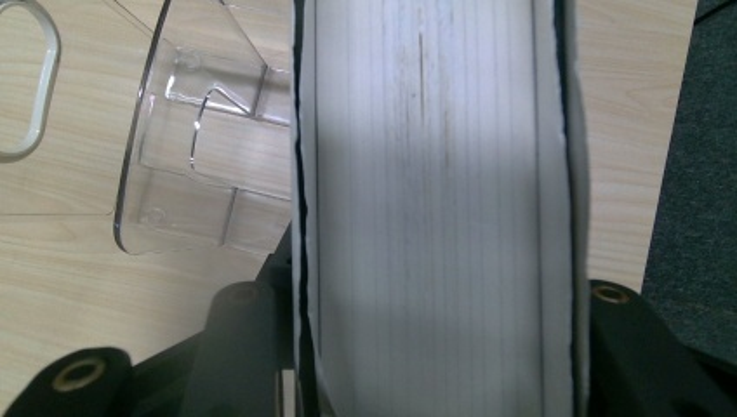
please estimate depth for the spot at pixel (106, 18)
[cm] It's about 30 centimetres away.
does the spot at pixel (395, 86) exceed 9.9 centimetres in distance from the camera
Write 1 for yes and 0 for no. 0
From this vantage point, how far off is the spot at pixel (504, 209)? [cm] The depth is 6 centimetres.
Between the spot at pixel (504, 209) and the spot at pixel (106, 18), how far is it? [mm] Approximately 366 millimetres.
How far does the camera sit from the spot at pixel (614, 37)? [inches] 11 inches or so.
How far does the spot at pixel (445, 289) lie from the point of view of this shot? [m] The depth is 0.06 metres.
